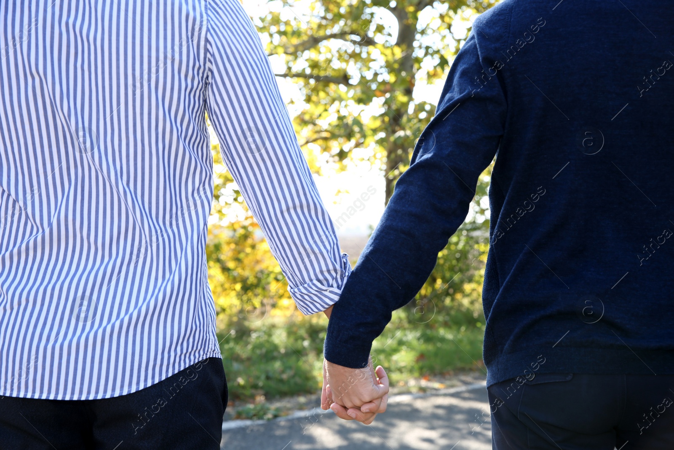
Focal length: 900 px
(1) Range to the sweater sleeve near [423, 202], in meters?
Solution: About 1.377 meters
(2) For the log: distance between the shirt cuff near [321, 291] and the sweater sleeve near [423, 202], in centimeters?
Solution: About 22.2 centimeters
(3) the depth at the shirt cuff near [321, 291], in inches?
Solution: About 56.8 inches
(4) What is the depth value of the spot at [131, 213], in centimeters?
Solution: About 124.9 centimeters
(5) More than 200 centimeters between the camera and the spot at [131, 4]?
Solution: No
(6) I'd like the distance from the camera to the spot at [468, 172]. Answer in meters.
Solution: About 1.379 meters
